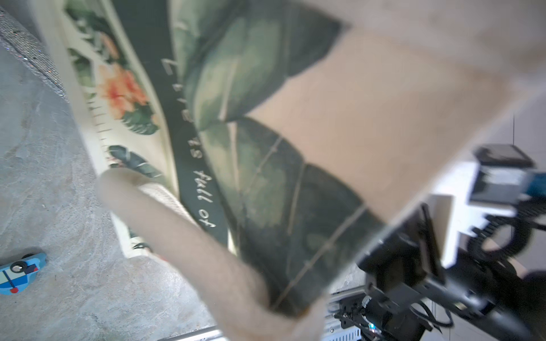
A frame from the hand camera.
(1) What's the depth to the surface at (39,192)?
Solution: 29.0 centimeters
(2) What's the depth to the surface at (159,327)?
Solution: 35.5 centimeters
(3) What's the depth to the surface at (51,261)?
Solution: 29.6 centimeters
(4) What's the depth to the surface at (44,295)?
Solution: 29.3 centimeters
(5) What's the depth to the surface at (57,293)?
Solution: 29.9 centimeters
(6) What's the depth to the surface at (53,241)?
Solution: 29.6 centimeters
